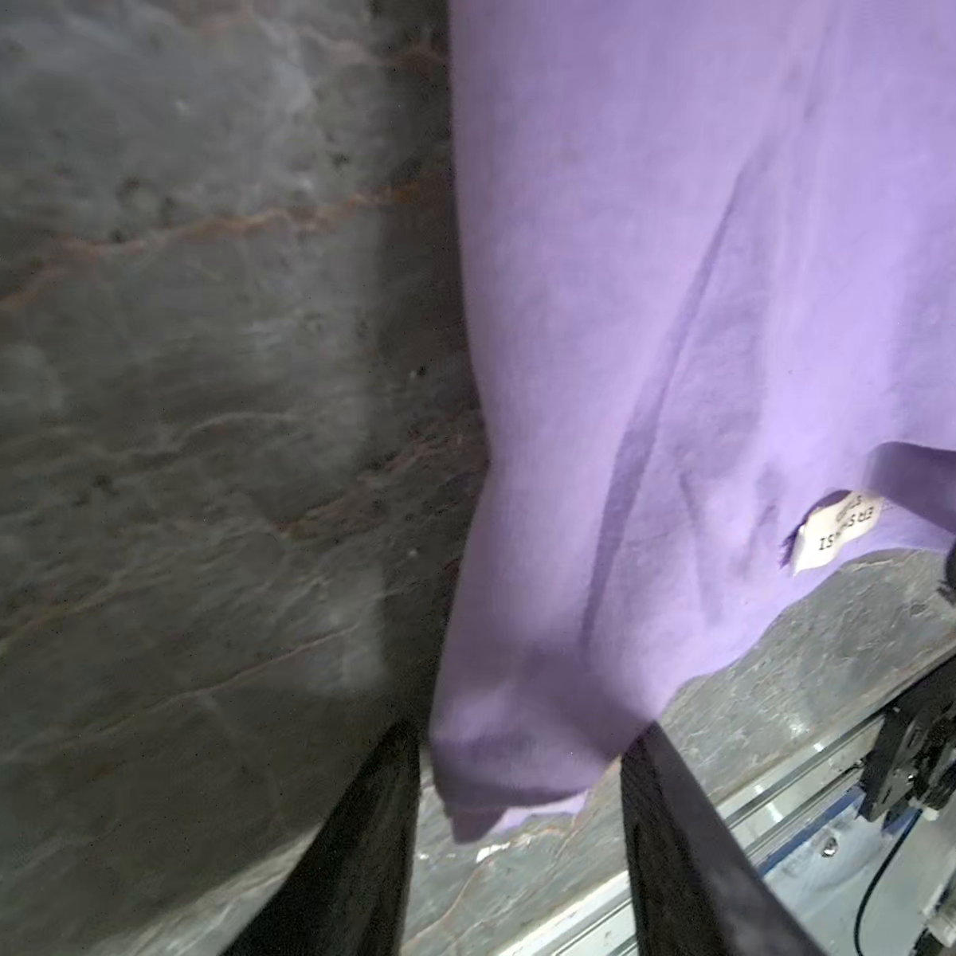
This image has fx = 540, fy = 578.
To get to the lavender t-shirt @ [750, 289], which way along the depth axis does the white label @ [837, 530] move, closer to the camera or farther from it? Closer
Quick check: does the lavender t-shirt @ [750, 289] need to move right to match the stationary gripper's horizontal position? No
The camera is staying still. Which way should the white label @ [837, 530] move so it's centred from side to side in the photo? Left
